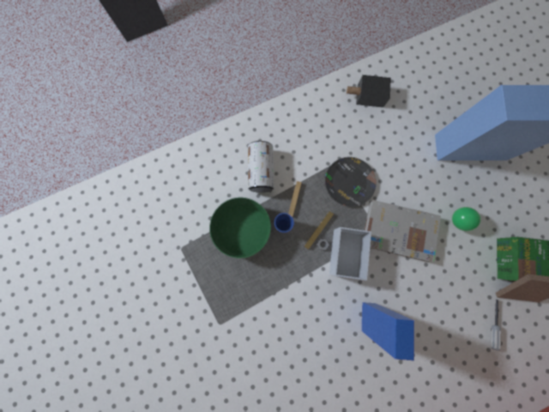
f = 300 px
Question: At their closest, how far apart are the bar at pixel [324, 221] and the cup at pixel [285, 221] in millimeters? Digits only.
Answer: 57

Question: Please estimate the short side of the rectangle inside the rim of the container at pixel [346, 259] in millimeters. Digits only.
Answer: 69

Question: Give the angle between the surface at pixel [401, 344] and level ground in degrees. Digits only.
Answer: 0

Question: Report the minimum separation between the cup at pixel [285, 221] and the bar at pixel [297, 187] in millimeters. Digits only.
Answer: 9

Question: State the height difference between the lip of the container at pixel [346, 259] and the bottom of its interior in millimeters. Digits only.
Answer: 67

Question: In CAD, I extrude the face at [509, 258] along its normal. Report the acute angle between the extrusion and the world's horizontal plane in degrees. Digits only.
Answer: 0

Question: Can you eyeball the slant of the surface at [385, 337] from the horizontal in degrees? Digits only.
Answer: 90

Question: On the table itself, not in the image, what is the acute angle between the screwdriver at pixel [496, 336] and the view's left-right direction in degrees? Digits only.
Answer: 81

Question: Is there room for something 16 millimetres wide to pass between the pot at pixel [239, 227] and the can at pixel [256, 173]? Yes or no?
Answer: Yes

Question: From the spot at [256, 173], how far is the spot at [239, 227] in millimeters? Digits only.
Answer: 148

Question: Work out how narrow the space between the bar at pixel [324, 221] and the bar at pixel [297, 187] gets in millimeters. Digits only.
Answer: 68

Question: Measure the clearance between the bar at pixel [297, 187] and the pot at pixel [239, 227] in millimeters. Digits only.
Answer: 55

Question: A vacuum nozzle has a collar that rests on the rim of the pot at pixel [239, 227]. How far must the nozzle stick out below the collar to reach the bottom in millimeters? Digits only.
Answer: 58

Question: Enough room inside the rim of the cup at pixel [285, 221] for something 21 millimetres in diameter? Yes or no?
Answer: Yes

